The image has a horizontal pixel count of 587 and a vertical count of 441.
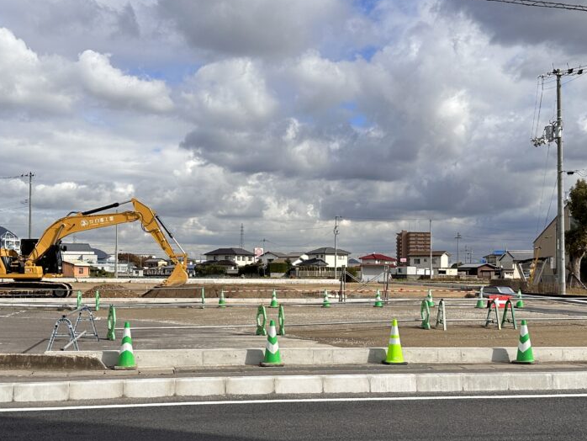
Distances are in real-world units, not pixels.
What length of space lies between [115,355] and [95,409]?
9.37ft

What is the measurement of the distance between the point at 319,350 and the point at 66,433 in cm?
557

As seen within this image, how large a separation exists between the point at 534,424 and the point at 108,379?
212 inches

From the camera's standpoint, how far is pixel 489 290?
3911 centimetres

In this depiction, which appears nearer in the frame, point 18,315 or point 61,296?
point 18,315

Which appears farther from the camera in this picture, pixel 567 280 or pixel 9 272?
pixel 567 280

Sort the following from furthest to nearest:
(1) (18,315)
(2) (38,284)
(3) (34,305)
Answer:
(2) (38,284)
(3) (34,305)
(1) (18,315)

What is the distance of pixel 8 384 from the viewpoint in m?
8.46

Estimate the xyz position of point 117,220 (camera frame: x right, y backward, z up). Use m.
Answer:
(-8.78, -33.55, -0.01)

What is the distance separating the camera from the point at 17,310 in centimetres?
2467

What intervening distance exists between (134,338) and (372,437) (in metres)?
10.5

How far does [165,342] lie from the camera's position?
1504cm

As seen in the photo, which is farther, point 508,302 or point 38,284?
point 38,284

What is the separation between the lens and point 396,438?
21.3ft

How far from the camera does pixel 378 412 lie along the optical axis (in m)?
7.73

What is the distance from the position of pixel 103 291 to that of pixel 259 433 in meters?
30.8

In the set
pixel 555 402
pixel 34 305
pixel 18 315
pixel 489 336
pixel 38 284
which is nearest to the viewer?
pixel 555 402

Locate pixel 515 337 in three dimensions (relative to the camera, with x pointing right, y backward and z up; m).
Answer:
(5.15, -16.05, -2.76)

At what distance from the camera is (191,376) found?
9511 millimetres

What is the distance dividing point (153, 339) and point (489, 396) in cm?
892

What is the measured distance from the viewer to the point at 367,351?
11.6 m

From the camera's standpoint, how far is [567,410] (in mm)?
8057

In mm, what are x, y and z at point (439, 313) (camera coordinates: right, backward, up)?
(3968, -18710, -2563)
